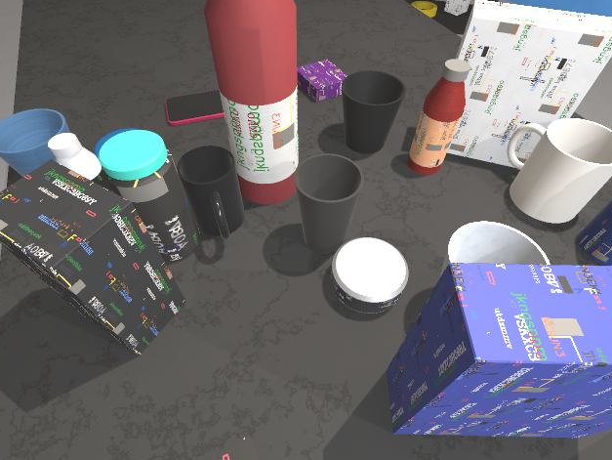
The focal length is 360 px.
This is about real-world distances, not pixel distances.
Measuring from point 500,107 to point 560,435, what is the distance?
1.275ft

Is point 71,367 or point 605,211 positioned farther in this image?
point 605,211

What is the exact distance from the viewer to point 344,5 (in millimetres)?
923

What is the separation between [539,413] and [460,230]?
162 mm

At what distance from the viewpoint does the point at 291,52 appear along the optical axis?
360 mm

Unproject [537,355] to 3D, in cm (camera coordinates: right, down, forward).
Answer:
(11.1, 6.0, 17.5)

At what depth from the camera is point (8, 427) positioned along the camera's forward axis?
33.3 cm

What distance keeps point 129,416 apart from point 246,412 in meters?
0.109

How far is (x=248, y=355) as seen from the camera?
0.375 metres

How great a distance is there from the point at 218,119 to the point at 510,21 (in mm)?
441

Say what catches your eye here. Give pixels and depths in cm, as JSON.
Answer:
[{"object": "jar", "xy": [151, 189], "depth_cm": 34.9}, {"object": "box", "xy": [510, 354], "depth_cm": 17.5}]

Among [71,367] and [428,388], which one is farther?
[71,367]

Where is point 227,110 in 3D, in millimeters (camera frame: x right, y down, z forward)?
(-87, -133, 403)

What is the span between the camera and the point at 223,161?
44.7 cm

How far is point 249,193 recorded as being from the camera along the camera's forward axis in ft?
1.626

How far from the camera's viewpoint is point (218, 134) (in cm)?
59.8

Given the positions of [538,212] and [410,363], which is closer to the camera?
[410,363]

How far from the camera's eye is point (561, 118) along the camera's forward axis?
0.476 meters
